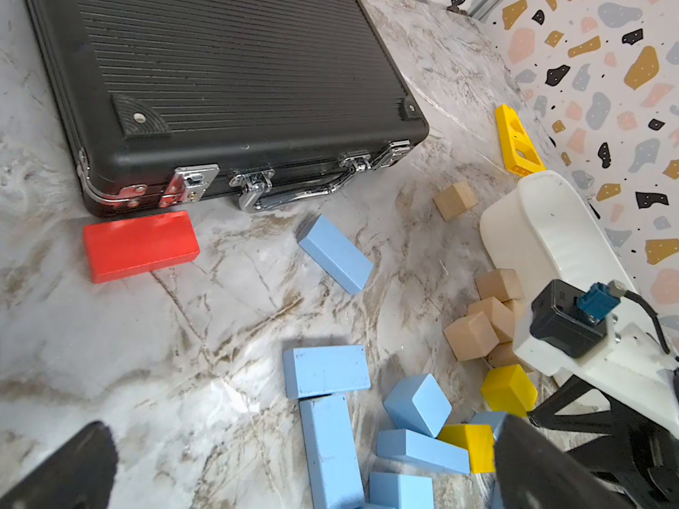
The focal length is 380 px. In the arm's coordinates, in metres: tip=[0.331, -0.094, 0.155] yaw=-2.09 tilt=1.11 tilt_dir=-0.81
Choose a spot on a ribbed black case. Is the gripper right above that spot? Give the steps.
Ribbed black case: at (226, 79)
Going straight down, the gripper lands at: (166, 458)
Gap right in the image ≈ -0.015 m, after correcting for the viewing angle (in raw pixels, the point is right of the landing spot)
Gap up in the image ≈ 0.198 m
Image right, in the arm's axes = (cos(yaw), sin(yaw)) = (cos(-2.09), sin(-2.09)) = (-0.496, -0.868)
Image up, in the arm's axes = (-sin(yaw), cos(yaw)) = (0.868, -0.496)
Move = gap right · image right + gap up · image up = -0.015 · (-0.496, -0.868) + 0.198 · (0.868, -0.496) = (0.179, -0.085) m
Target = tip + move = (0.331, -0.094) + (0.179, -0.085) = (0.510, -0.179) m
Distance to move = √(0.179² + (-0.085)²) = 0.198 m
Lined up (within 0.02 m)? 0.198 ≥ 0.02, so no
